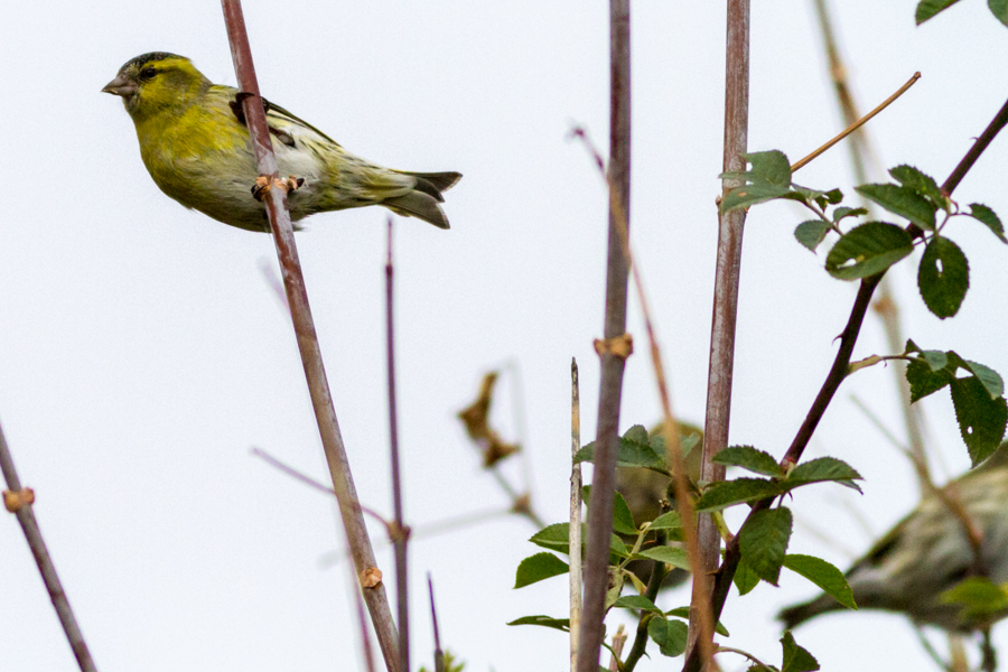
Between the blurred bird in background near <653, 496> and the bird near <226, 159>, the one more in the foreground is the bird.
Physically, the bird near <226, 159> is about 4.2 in in length.
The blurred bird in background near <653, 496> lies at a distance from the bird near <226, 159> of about 10.2 in.
